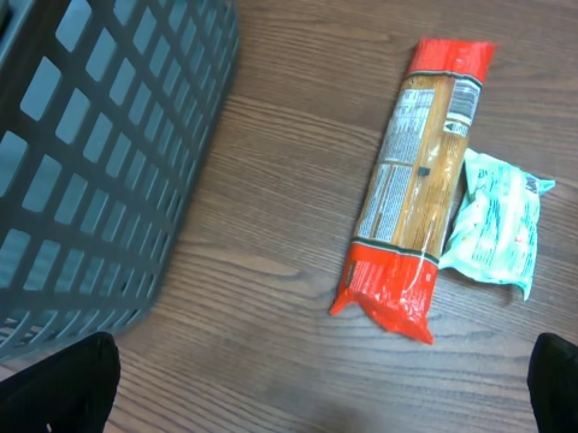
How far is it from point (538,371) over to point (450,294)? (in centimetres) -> approx. 28.1 cm
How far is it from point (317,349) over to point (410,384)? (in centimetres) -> approx. 8.5 cm
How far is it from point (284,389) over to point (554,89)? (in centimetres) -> approx. 40.3 cm
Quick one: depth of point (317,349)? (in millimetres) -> approx. 348 mm
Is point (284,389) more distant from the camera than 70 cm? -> no
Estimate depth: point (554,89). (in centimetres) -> approx. 38.8 cm
